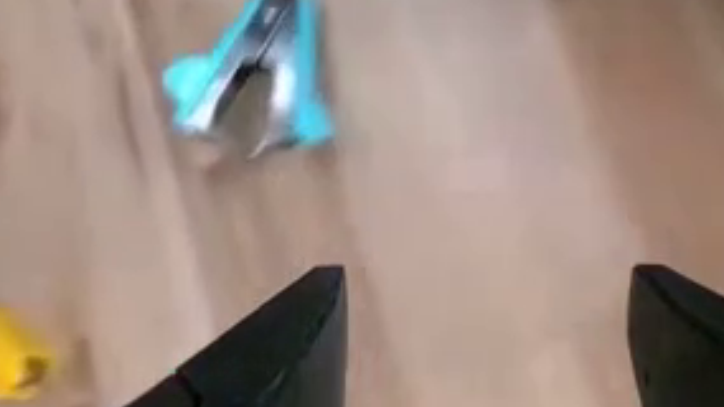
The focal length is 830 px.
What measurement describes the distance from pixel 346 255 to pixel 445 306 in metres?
0.035

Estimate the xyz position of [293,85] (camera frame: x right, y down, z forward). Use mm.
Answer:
(-20, -36, 249)

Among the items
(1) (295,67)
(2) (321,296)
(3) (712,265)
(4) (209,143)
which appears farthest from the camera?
(4) (209,143)

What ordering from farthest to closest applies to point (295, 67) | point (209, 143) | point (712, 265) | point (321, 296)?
1. point (209, 143)
2. point (295, 67)
3. point (712, 265)
4. point (321, 296)

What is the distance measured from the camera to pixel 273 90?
0.261 metres

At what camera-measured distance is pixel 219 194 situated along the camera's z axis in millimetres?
271

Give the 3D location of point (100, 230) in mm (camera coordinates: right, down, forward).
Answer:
(-87, 9, 283)

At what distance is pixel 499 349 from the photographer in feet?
0.779

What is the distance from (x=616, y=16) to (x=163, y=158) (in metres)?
0.153

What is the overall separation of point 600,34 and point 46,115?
0.628 feet

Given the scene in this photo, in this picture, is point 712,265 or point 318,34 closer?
point 712,265

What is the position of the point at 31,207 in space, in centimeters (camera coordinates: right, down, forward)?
(-11.3, 0.1, 29.2)

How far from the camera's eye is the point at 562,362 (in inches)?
9.12

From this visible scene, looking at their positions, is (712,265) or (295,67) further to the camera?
(295,67)

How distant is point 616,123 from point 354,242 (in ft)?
0.284

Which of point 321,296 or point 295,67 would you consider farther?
point 295,67

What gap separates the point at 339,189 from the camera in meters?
0.259

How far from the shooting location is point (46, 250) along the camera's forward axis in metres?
0.288

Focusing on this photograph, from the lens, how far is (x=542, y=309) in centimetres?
23.5

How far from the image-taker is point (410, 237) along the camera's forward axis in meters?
0.250

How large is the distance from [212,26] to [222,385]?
224 millimetres

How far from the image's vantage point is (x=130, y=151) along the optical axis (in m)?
0.283

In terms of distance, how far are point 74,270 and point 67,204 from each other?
2.3 centimetres
